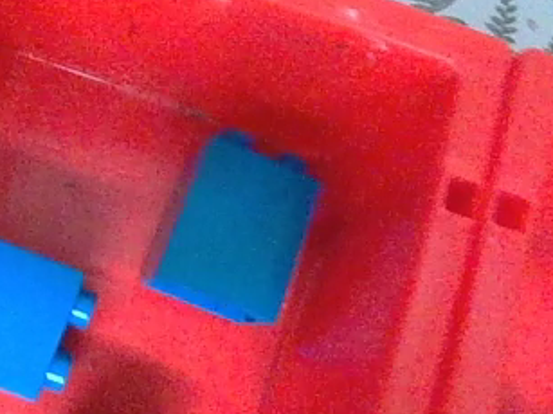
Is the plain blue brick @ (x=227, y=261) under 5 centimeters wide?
Yes
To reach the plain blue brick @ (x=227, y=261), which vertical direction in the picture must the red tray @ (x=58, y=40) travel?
Down
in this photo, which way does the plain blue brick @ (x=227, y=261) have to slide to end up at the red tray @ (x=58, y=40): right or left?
Left
